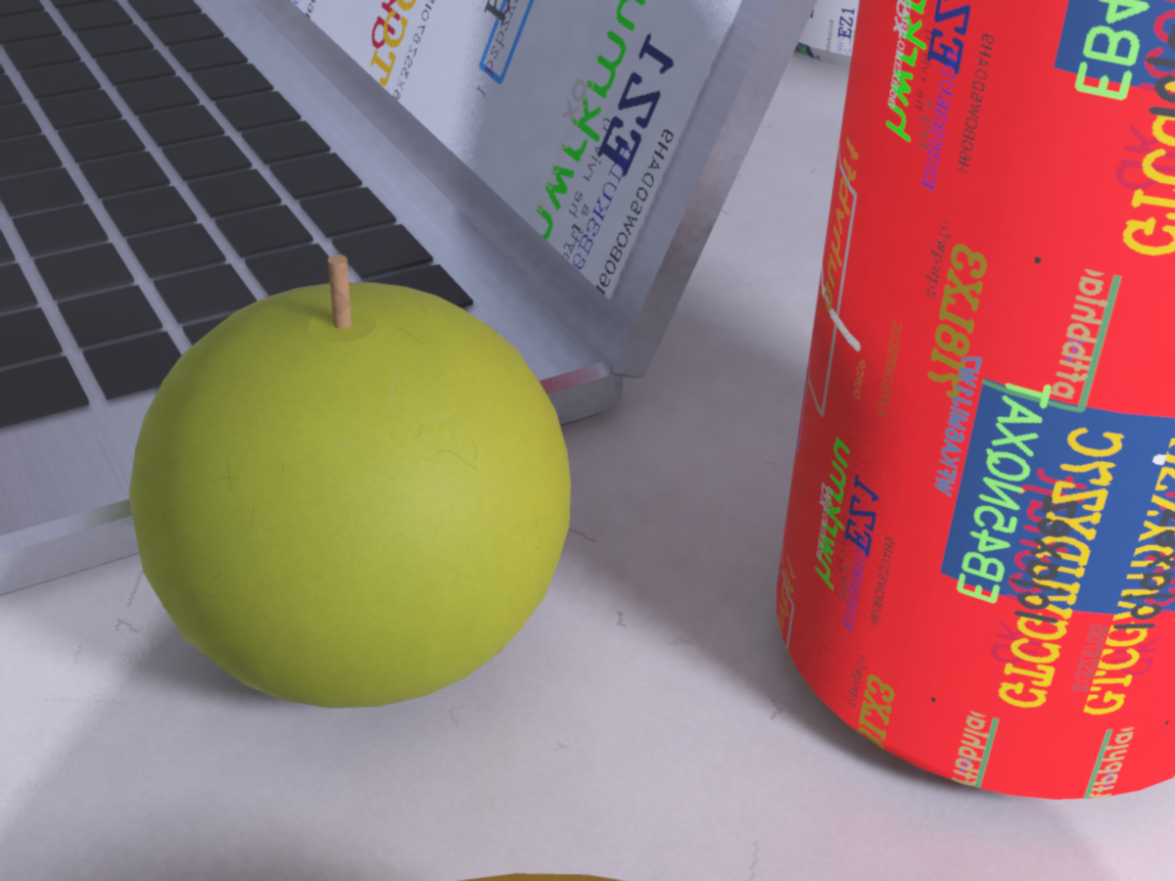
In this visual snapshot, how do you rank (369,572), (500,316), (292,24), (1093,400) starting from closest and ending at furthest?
(1093,400) → (369,572) → (500,316) → (292,24)

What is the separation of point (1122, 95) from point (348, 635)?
0.115 meters

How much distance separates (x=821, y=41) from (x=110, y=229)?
0.683 ft

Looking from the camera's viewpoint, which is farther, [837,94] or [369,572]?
[837,94]

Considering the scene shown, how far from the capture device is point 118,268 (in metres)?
0.310

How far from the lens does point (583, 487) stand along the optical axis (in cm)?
27.8

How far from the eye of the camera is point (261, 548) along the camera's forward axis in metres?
0.197

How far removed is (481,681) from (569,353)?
0.252 ft

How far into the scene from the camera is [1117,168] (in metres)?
0.160

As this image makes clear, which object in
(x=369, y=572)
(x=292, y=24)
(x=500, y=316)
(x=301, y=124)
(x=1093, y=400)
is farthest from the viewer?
(x=292, y=24)

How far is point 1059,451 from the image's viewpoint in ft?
0.595

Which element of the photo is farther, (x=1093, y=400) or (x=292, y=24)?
(x=292, y=24)

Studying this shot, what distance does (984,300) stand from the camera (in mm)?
176

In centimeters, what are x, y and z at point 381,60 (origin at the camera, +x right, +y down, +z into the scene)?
(-4.9, -9.1, 36.7)

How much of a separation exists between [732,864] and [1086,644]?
0.186ft

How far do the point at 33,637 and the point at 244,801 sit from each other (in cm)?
5.0

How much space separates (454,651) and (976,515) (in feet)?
0.237

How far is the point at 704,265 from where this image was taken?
0.344 meters

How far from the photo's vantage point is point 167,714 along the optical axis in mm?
231

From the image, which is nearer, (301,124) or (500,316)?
(500,316)

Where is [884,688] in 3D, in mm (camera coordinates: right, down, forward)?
(42, 35, 216)

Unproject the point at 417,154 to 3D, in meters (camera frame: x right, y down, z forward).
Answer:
(-0.039, -0.066, 0.352)

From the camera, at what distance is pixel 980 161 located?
0.553ft
